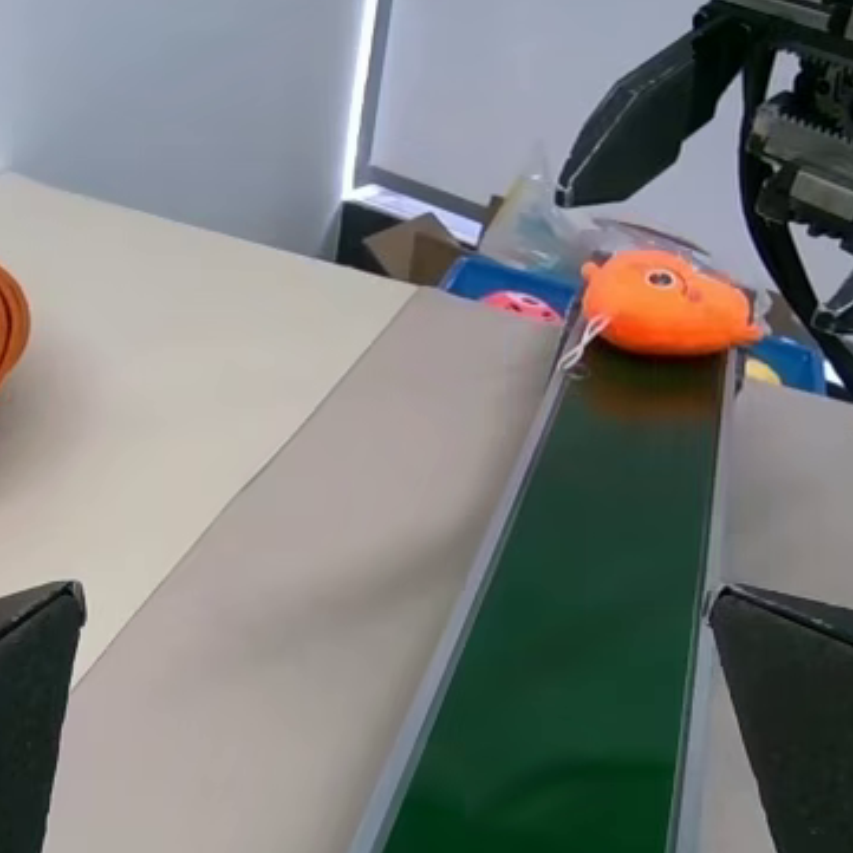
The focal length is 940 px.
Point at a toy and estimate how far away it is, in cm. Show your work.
Pixel: (660, 303)
Endpoints: (582, 301), (752, 301)
Apparent span = 752 − 582 = 170 px
True span ≈ 9.2 cm
Distance from the camera = focal length × true span ÷ apparent span = 940 × 9.2 ÷ 170 = 50.9 cm
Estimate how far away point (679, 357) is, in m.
0.514
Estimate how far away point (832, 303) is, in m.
0.188
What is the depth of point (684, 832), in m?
0.264
